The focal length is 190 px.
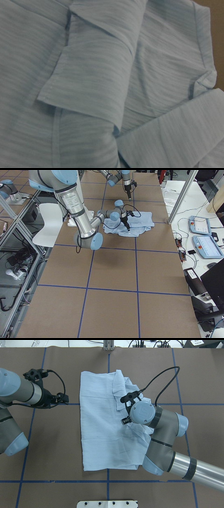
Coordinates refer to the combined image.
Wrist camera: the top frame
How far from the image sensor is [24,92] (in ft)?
0.505

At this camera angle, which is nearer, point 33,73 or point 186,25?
point 33,73

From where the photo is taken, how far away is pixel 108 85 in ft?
0.502

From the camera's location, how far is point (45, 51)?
16.7cm

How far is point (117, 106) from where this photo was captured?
0.490ft

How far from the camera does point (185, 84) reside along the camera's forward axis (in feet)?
0.621

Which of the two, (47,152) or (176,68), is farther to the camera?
(176,68)

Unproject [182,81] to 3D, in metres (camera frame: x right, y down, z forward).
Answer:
(0.070, -0.003, 0.190)

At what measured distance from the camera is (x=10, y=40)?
163 mm

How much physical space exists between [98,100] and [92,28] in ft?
0.222

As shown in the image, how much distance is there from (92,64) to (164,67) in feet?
0.244

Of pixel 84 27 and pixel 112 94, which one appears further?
pixel 84 27

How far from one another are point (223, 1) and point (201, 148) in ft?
0.586

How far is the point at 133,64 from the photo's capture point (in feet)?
0.609

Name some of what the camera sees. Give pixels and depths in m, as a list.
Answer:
- shirt [103,91]: 0.152 m

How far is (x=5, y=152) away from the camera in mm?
139

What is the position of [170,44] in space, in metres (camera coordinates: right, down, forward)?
(0.060, -0.041, 0.199)

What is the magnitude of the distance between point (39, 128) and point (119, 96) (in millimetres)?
67
